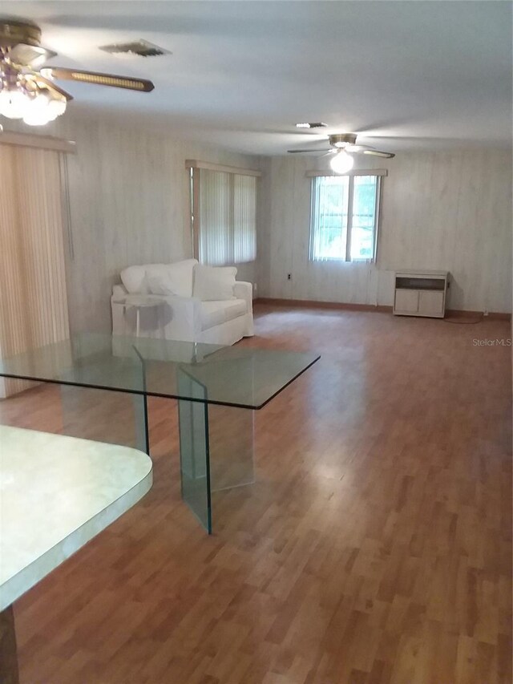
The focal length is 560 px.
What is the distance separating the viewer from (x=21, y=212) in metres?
4.41

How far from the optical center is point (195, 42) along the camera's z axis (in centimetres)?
264

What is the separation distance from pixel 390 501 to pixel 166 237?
443 cm

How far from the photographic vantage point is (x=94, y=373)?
289 cm

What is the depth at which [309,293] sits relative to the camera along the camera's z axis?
8797mm

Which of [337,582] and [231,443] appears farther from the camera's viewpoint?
[231,443]

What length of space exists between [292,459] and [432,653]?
159 centimetres

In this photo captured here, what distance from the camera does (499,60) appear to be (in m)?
2.92

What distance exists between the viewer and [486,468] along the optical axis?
130 inches

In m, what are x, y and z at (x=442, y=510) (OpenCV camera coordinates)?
(0.94, 0.85, 2.85)

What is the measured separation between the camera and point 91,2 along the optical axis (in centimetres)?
217

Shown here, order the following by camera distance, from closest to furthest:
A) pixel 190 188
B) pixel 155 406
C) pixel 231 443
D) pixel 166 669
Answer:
pixel 166 669 < pixel 231 443 < pixel 155 406 < pixel 190 188

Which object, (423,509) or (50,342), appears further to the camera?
(50,342)

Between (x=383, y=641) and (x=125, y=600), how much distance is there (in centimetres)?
99

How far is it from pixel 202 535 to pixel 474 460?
1.76 meters

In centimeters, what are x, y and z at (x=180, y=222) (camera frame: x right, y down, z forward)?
(-91, -143, 675)

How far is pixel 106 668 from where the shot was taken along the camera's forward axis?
6.15 feet

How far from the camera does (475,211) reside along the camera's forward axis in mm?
7688

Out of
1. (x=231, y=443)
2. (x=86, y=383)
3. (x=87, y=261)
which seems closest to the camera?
(x=86, y=383)

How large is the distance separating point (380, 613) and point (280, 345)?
13.7ft

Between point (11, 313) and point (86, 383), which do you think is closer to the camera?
point (86, 383)

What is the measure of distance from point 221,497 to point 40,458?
174 centimetres

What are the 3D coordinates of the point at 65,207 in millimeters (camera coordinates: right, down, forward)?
(-1655, -1166, 4887)
